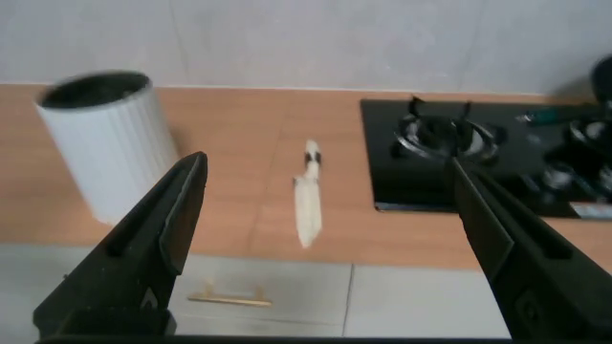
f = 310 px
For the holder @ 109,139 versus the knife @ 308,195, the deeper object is the knife.
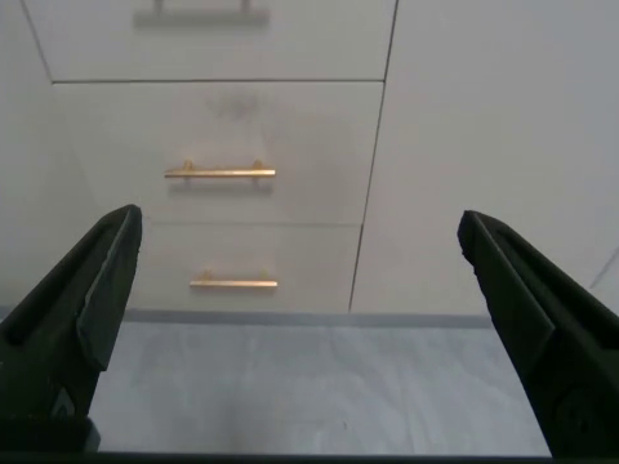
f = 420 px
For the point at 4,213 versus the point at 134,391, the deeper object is the point at 134,391.
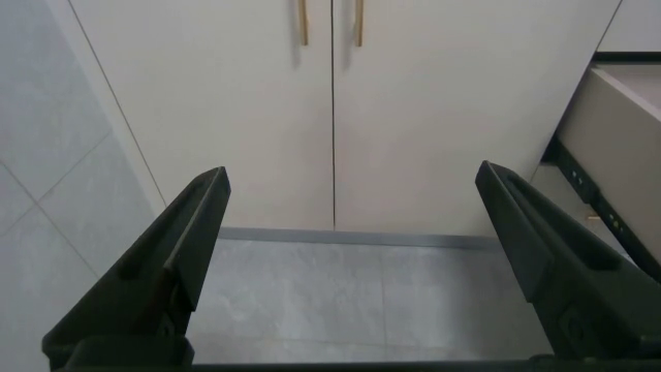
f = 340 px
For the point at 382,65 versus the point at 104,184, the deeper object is the point at 104,184.
